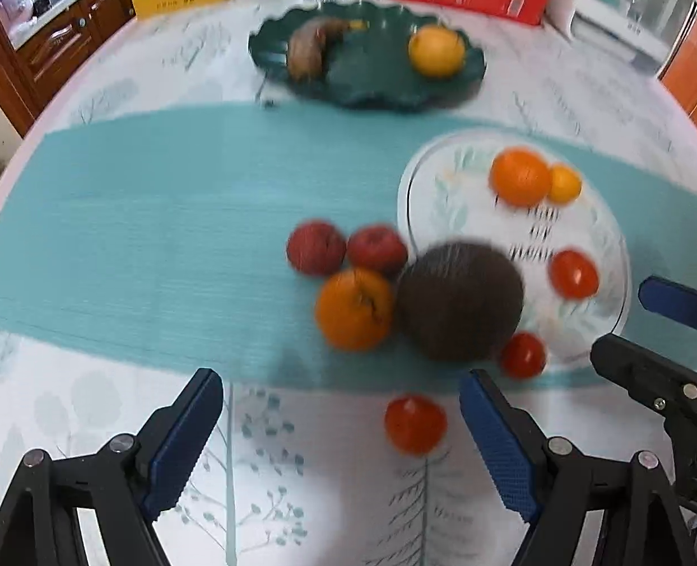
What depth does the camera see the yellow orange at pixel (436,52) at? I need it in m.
approx. 0.254 m
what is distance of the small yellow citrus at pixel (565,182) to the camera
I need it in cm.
approx. 21.6 cm
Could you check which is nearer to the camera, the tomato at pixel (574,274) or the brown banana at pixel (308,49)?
the tomato
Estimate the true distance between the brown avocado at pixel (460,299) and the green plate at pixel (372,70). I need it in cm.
approx. 25.6 cm
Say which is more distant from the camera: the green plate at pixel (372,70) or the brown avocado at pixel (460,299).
the green plate
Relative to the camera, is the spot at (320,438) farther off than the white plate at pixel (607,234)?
no
